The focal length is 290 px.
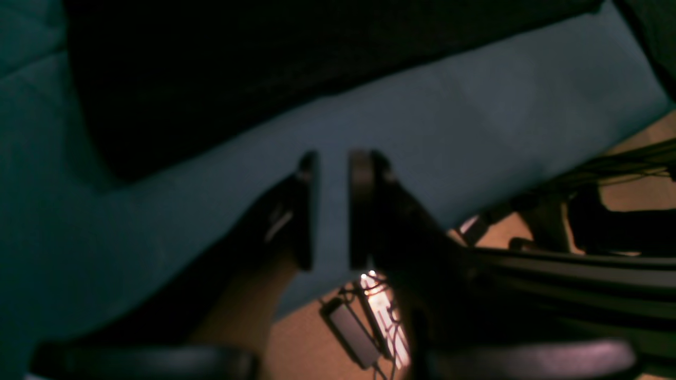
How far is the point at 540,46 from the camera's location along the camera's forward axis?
22.1 centimetres

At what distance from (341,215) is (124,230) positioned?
0.116m

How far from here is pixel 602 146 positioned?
0.727ft

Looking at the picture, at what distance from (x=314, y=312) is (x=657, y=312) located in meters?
0.814

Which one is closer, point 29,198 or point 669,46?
point 29,198

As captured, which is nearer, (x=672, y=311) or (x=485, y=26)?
(x=672, y=311)

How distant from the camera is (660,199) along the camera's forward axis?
1111mm

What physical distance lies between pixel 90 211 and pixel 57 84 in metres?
0.071

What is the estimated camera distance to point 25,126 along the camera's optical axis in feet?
0.475

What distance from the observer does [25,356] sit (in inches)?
5.27

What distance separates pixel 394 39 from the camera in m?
0.193

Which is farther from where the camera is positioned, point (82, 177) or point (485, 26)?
point (485, 26)

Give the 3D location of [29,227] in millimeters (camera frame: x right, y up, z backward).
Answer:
(-157, -17, -140)

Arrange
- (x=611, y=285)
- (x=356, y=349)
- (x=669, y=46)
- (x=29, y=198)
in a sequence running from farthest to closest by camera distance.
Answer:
(x=356, y=349), (x=669, y=46), (x=611, y=285), (x=29, y=198)

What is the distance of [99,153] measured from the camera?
14.9 cm

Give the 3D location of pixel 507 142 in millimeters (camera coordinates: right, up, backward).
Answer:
(116, 36, -204)

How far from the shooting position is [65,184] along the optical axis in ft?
0.478

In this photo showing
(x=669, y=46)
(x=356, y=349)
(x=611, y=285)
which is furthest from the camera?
(x=356, y=349)

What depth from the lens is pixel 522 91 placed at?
0.212m

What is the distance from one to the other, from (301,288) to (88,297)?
107 millimetres

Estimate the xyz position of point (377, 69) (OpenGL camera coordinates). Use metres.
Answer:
(0.022, 0.081, -0.188)

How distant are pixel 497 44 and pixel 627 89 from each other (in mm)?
125

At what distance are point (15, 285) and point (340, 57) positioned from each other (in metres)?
0.212
